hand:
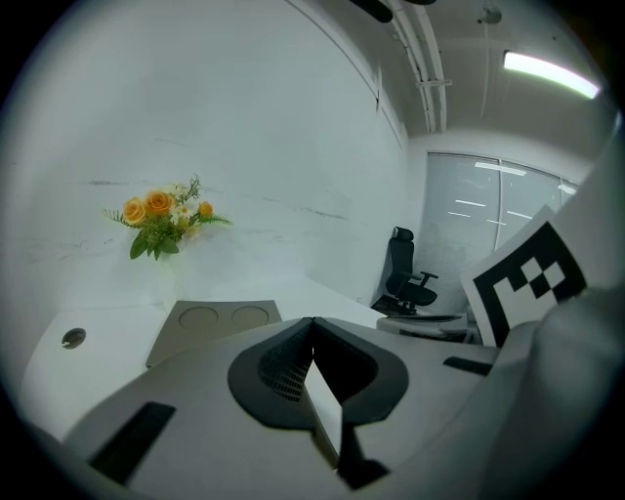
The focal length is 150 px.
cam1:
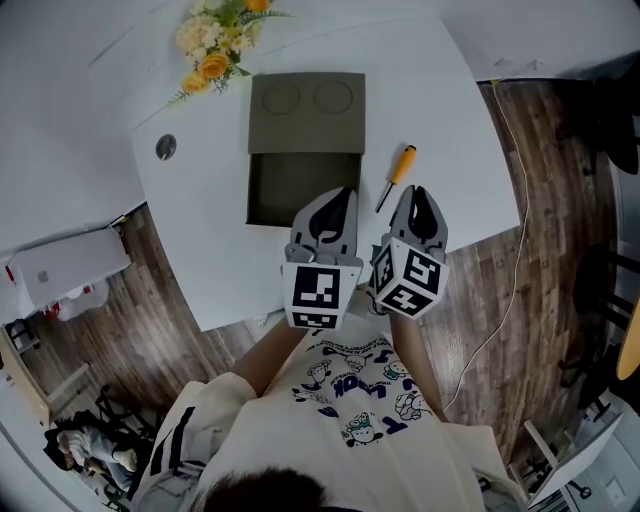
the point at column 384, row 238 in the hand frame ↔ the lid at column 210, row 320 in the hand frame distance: 1.61 m
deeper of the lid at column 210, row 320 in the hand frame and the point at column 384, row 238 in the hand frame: the point at column 384, row 238 in the hand frame
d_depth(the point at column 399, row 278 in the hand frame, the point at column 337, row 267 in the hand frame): 0.73 m
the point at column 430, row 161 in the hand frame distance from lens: 1.58 m
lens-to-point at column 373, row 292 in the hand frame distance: 1.73 m
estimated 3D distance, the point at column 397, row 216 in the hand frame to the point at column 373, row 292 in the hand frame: 1.03 m
